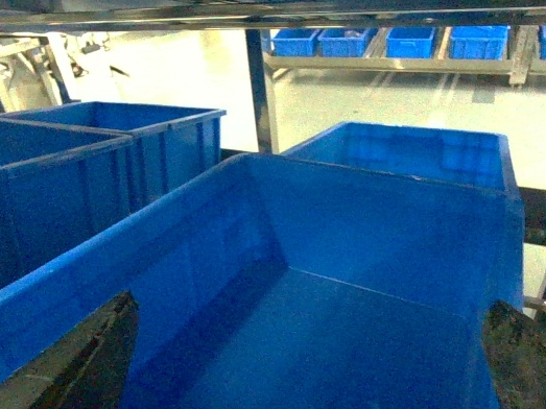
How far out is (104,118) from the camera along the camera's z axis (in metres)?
1.212

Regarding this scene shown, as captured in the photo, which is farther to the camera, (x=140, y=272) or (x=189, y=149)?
(x=189, y=149)

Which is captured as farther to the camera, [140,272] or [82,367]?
[140,272]

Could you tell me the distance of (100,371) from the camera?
7.9 centimetres

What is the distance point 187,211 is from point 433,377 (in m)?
0.303

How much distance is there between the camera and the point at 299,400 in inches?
15.76

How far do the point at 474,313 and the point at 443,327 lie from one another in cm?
3.8

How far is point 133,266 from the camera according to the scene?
384 mm

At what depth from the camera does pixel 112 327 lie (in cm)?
8.2

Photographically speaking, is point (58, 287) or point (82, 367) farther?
point (58, 287)

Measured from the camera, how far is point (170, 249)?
43.1 cm

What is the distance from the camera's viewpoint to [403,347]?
45.3 cm

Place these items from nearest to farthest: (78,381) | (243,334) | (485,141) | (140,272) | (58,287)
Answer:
(78,381) → (58,287) → (140,272) → (243,334) → (485,141)

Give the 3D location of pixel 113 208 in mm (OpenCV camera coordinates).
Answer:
(-287, 7, 750)

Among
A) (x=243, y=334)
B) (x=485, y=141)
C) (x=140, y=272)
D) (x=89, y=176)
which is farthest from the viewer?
(x=485, y=141)

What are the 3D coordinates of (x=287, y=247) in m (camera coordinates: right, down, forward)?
(0.020, 0.060, 0.574)

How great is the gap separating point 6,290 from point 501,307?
0.308 metres

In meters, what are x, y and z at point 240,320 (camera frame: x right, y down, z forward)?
(-0.038, 0.139, 0.494)

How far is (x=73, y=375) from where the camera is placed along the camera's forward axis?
70 millimetres

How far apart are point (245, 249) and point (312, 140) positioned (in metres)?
0.274

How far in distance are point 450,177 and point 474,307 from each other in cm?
43.1

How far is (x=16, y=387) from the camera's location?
6.7cm

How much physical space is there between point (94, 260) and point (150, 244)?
0.067 m
